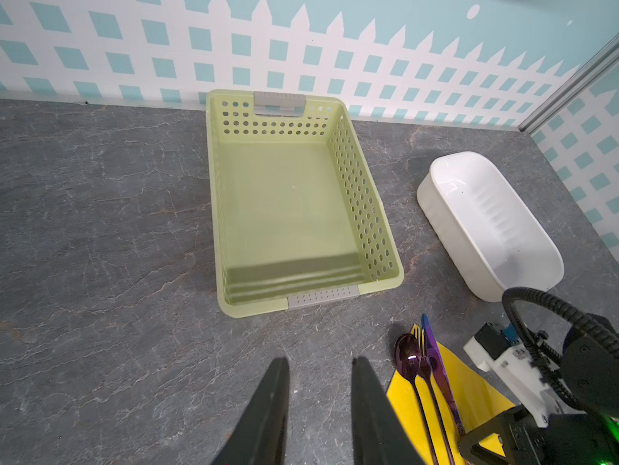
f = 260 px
Judging by eye, point <245, 363> is 308mm from the camera.
Point <397, 327> and point <245, 363> sit about 208mm from each other.
Measured from the camera, point <554, 99> is 639mm away.
Point <53, 275> is at a depth of 304mm.
In this photo, of point <145, 112> and point <522, 62>, the more distant one is point <522, 62>.
The distance from the camera to point <397, 327> comes out to 366mm.
From where the picture was taken, point <456, 438> is about 320mm away.
